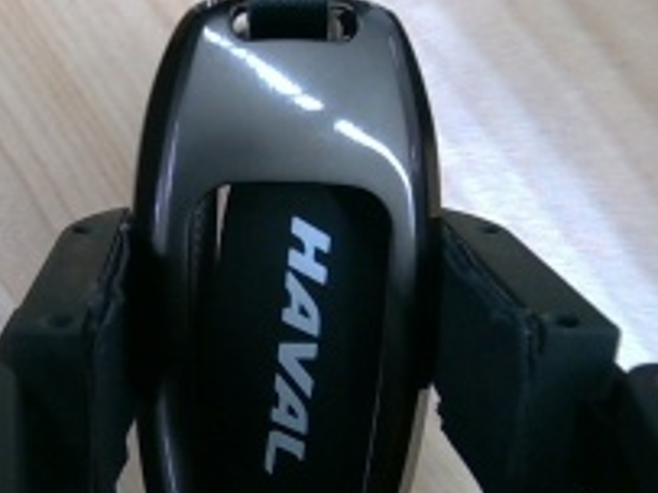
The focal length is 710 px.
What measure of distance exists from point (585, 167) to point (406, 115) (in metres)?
0.090

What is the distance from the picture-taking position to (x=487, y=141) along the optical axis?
0.532ft

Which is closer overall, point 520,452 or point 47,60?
point 520,452

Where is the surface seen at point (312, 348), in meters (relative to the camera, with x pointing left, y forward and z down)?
(0.002, 0.087, 0.012)

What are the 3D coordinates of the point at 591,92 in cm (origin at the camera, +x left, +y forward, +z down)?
(-5.6, 16.3, -3.4)

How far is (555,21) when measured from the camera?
16.3 centimetres

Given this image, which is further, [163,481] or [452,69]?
[452,69]

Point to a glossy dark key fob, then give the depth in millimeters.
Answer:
(286, 274), 86 millimeters

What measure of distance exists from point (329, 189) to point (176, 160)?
0.019 meters

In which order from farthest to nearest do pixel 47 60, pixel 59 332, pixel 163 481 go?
pixel 47 60
pixel 163 481
pixel 59 332

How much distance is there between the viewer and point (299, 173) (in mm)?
84

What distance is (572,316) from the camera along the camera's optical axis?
0.075 metres

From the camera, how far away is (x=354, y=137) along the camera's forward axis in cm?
8.5

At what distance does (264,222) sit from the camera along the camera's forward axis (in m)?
0.085

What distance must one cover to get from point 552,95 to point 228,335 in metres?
0.107

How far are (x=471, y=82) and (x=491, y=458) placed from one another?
0.102m

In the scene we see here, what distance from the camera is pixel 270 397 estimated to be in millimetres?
88

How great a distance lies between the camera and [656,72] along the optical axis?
0.539 feet
